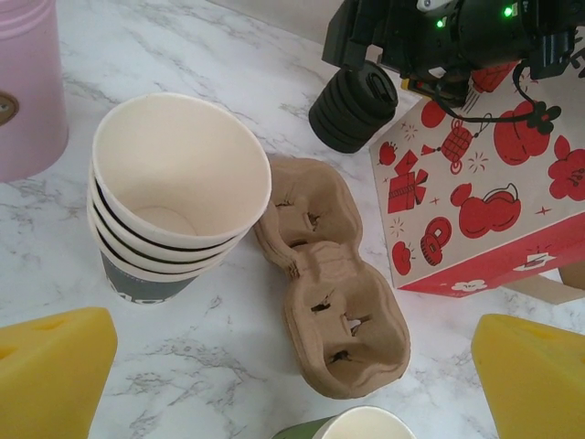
In standard image pixel coordinates, would the check x(the pink canister at x=33, y=121) > x(the top paper cup at x=181, y=169) pass?
Answer:
no
To swap the places of the brown pulp cup carrier at x=344, y=320 and the pink canister at x=33, y=121, which way in the image must the pink canister at x=33, y=121 move, left or right?
Answer:
right
If a zoomed-in crop is centered on the brown pulp cup carrier at x=344, y=320 and I want it on the top paper cup at x=181, y=169 instead, which way do I slide the crop, left or right?
Answer:
left
If the photo were flipped upside down, which of the top paper cup at x=181, y=169 or the brown pulp cup carrier at x=344, y=320 would end up nearer the bottom edge?
Answer:
the top paper cup
